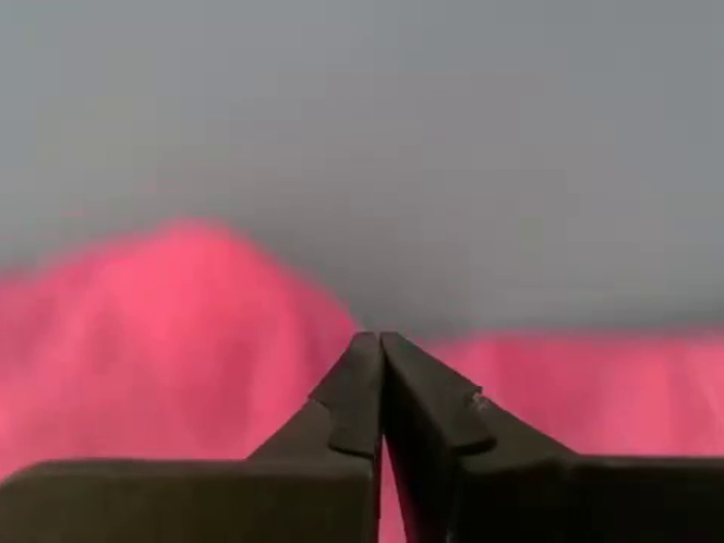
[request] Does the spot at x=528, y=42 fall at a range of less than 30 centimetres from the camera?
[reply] Yes.
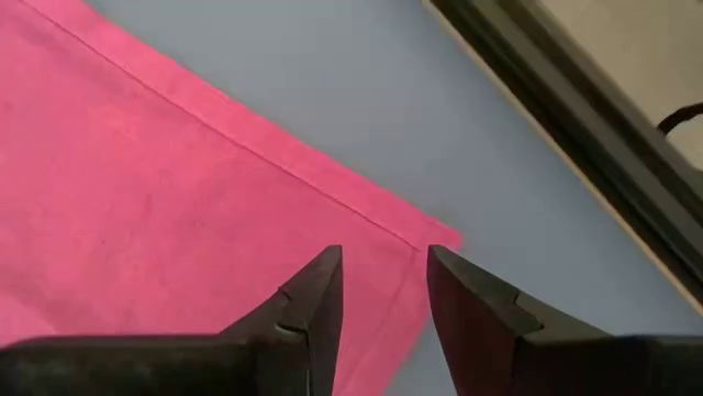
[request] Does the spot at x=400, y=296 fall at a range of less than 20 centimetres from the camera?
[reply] Yes.
